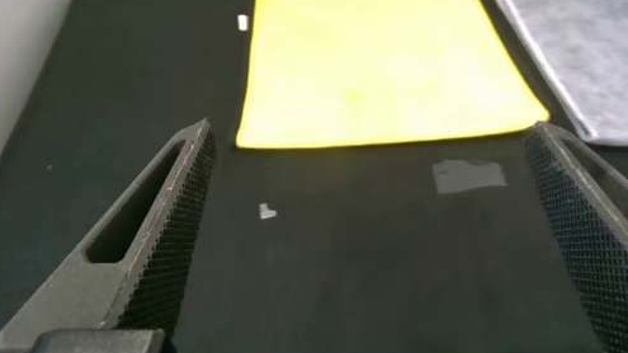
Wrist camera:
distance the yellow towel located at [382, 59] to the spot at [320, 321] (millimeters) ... 286
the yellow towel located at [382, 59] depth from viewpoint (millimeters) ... 441
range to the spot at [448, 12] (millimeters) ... 481
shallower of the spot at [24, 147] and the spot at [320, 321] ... spot at [320, 321]
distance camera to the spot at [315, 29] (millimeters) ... 475
